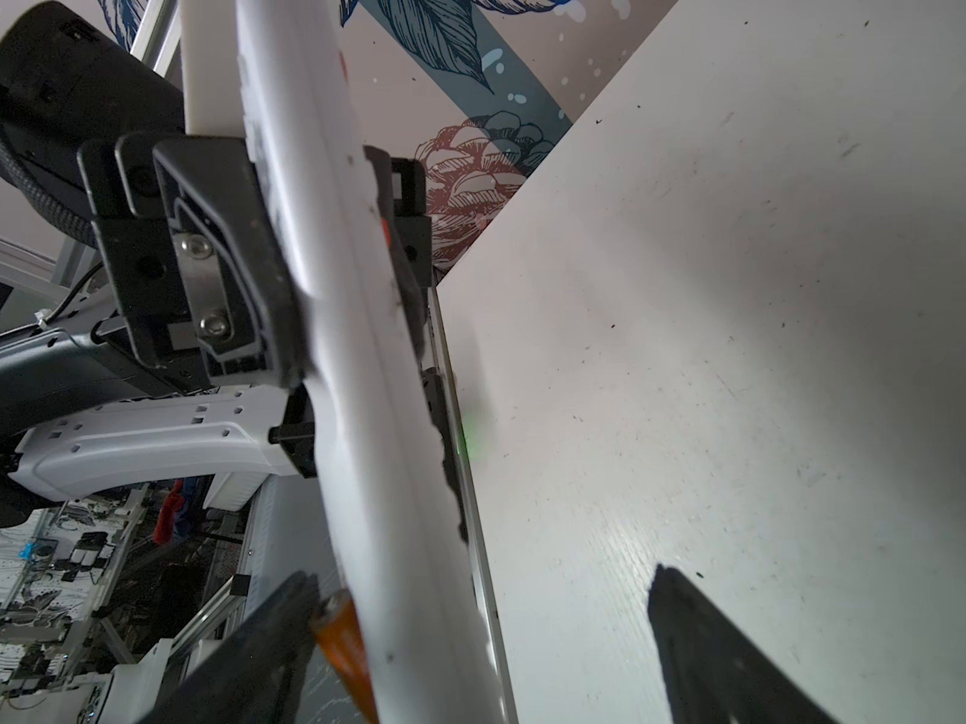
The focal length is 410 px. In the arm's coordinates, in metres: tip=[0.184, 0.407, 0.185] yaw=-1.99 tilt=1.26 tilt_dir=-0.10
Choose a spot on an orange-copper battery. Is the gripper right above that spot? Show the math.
Orange-copper battery: pixel (332, 637)
Spot straight below the gripper: (480, 588)
Gap right in the picture ≈ -0.013 m
Gap up in the picture ≈ -0.009 m
Picture right, in the arm's axes = (cos(yaw), sin(yaw)) = (cos(-1.99), sin(-1.99)) = (-0.407, -0.913)
Picture up, in the arm's axes = (-sin(yaw), cos(yaw)) = (0.913, -0.407)
Move = gap right × picture right + gap up × picture up = -0.013 × (-0.407, -0.913) + (-0.009) × (0.913, -0.407) = (-0.003, 0.016) m
New position = tip + move = (0.184, 0.407) + (-0.003, 0.016) = (0.181, 0.423) m
Distance to move = √((-0.003)² + 0.016²) = 0.016 m
Lined up (within 0.02 m)? 0.016 < 0.02, so yes
